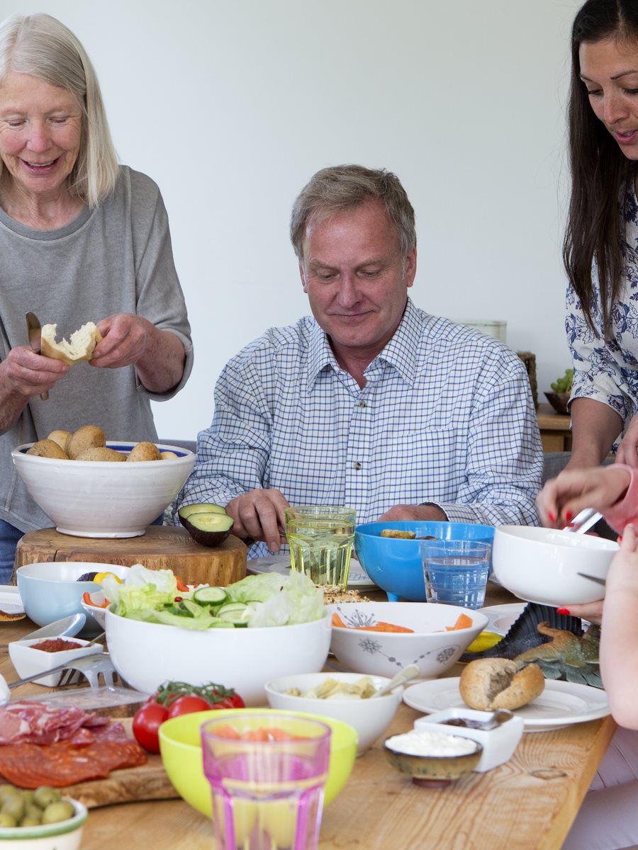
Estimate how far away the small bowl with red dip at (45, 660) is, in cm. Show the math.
Endpoints: (10, 659), (104, 652)
True size ≈ 10.5 cm
Apparent size = √((104 - 10)² + (659 - 652)²) = 94 px
Focal length ≈ 1320 px
Depth = focal length × true size / apparent size = 1320 × 10.5 / 94 = 147.4 cm
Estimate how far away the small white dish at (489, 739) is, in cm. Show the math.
Endpoints: (414, 722), (523, 732)
True size ≈ 10.0 cm
Apparent size = √((523 - 414)² + (732 - 722)²) = 109 px
Depth = focal length × true size / apparent size = 1320 × 10.0 / 109 = 121.1 cm
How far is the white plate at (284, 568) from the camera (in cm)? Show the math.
Endpoints: (247, 563), (371, 579)
True size ≈ 19.6 cm
Apparent size = √((371 - 247)² + (579 - 563)²) = 125 px
Depth = focal length × true size / apparent size = 1320 × 19.6 / 125 = 207.0 cm
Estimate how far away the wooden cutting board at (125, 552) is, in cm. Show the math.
Endpoints: (19, 541), (247, 560)
True size ≈ 32.5 cm
Apparent size = √((247 - 19)² + (560 - 541)²) = 229 px
Depth = focal length × true size / apparent size = 1320 × 32.5 / 229 = 187.3 cm
